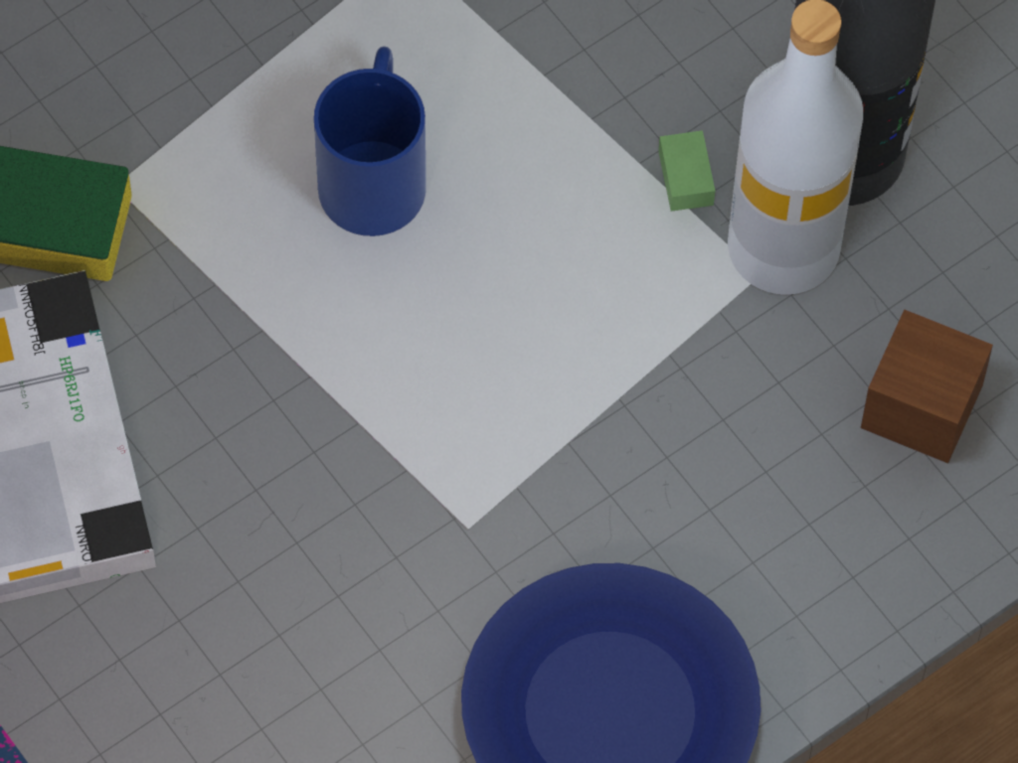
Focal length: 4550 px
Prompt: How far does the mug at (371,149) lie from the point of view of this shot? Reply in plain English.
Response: The mug at (371,149) sits 3.08m from the camera.

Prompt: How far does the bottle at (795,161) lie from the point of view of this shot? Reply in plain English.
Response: The bottle at (795,161) sits 2.87m from the camera.

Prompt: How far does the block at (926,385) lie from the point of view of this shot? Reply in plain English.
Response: The block at (926,385) sits 2.95m from the camera.

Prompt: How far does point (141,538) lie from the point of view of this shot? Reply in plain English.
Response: Point (141,538) sits 2.93m from the camera.

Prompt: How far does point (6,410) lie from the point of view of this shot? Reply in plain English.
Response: Point (6,410) sits 2.97m from the camera.

